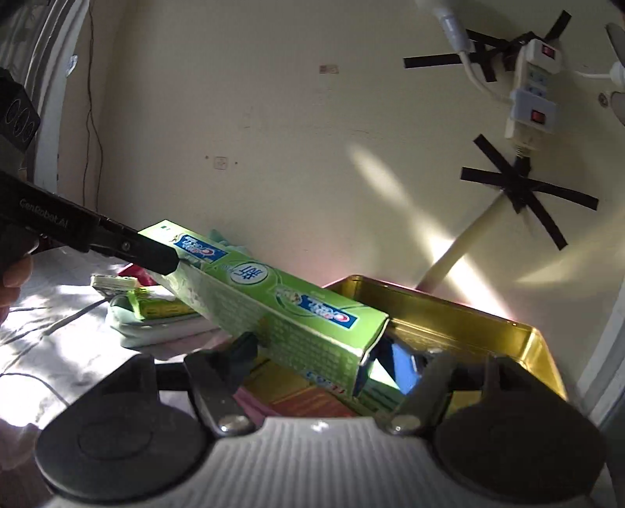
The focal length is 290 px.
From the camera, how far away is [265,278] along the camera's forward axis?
0.451ft

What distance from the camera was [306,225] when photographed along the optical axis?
46.5 centimetres

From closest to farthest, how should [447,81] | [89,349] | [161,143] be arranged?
[89,349], [447,81], [161,143]

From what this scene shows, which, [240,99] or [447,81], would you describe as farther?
[240,99]

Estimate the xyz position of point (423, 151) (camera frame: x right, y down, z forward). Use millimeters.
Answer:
(147, -167, 369)

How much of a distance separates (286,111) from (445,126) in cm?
24.8

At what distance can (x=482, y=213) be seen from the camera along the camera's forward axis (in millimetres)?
361

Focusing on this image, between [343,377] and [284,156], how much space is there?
40.8 cm

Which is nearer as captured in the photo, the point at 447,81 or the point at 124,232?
the point at 124,232

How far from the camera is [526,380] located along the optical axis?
0.209ft

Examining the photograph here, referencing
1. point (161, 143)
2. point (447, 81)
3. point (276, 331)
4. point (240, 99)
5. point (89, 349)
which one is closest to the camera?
point (276, 331)

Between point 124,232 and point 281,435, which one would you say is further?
point 124,232

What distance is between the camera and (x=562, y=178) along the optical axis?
296mm

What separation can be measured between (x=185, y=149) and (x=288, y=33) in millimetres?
307

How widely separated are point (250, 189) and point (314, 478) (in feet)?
1.616

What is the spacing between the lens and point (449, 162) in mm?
360

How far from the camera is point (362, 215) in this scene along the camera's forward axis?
429mm

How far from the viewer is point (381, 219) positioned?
0.420 meters

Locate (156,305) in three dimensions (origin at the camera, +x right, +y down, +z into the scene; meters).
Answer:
(-0.195, 0.042, 0.306)

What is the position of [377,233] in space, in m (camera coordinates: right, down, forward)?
(0.087, -0.055, 0.427)

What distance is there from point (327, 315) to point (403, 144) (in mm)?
346

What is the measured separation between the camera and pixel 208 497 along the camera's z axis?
0.034 meters

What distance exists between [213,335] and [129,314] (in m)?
0.111
